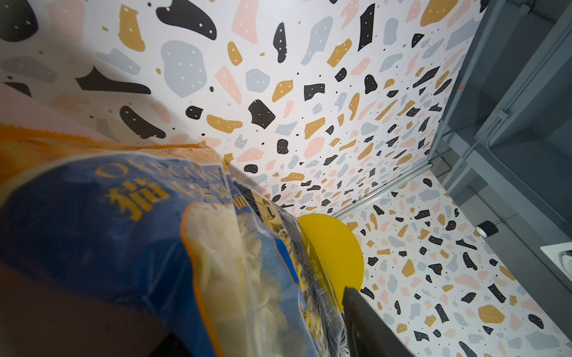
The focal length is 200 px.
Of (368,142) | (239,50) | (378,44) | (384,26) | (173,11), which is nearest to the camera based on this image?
(173,11)

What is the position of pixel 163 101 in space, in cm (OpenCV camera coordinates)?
(-14.9, -10.2, 25.2)

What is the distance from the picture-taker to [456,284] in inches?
26.29

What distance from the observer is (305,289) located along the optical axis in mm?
239

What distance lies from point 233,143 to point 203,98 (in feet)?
0.305

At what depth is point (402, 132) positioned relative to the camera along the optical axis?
542 mm

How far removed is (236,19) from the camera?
21.6cm

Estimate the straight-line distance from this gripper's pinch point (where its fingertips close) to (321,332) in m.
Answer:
0.167

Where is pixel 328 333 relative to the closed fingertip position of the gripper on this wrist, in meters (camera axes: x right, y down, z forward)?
(0.055, 0.108, 0.140)

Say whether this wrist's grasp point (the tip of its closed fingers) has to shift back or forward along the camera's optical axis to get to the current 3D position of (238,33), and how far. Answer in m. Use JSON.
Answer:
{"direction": "forward", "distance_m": 0.133}

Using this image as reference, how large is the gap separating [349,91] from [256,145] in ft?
0.631

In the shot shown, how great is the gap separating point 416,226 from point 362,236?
194 millimetres

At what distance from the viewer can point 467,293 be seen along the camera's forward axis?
0.653 metres

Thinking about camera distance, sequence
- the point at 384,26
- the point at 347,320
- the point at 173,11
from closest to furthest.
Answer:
the point at 347,320 → the point at 173,11 → the point at 384,26

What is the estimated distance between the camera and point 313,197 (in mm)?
648

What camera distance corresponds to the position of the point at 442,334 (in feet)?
2.132

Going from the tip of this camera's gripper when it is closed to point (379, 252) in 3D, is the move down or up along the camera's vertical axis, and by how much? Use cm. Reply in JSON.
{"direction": "down", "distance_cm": 18.0}

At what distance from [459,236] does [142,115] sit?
934 mm

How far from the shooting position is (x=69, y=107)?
8.69 inches

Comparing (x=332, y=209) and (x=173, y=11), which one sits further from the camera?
(x=332, y=209)

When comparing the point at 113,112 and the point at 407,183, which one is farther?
the point at 407,183

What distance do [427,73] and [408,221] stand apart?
1.686ft

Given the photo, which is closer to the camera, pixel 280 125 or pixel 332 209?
pixel 280 125

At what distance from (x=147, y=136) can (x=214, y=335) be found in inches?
11.44

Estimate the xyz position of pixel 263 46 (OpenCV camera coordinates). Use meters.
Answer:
(-0.023, -0.164, 0.247)

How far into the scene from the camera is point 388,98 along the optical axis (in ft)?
1.376

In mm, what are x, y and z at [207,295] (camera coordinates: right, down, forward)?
(-29, 39, 77)
